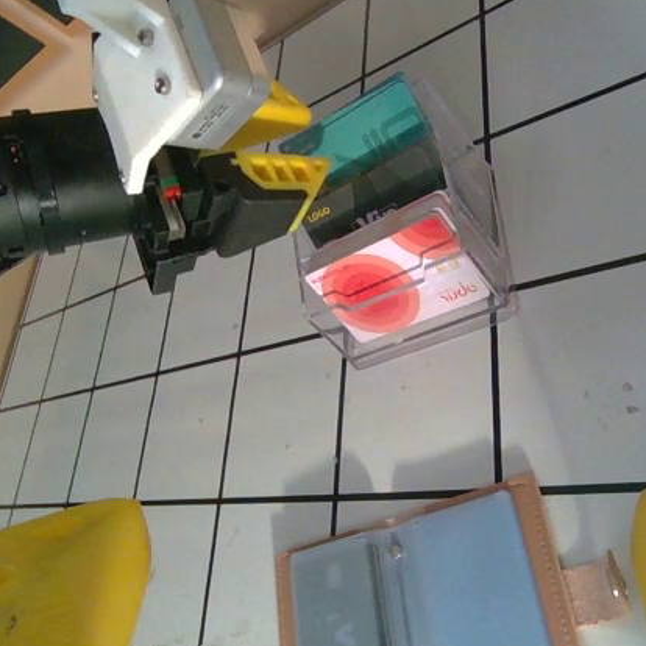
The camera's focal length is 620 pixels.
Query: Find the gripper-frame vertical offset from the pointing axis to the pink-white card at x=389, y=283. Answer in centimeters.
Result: For the arm to point straight at the pink-white card at x=389, y=283, its up/down shift in the gripper's frame is 6.2 cm down.
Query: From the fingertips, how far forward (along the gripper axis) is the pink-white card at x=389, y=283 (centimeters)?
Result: The pink-white card at x=389, y=283 lies ahead of the gripper tips, along the gripper axis, by 22.2 cm.
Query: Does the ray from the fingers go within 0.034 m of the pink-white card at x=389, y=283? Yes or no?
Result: no
